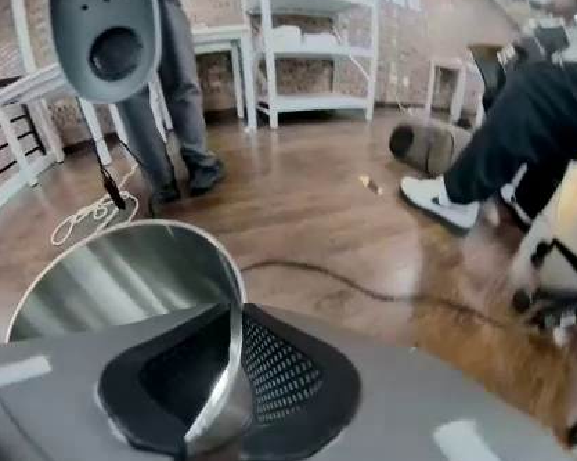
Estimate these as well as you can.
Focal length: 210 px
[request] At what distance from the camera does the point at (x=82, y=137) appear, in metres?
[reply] roughly 1.46 m
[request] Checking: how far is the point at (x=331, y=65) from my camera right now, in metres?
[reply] roughly 1.98 m
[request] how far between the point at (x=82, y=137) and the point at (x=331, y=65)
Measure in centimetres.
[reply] roughly 296 cm
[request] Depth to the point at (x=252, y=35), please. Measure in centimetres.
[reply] roughly 152 cm
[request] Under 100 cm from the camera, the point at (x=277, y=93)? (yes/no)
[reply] no
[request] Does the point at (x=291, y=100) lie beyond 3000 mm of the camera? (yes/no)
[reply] no
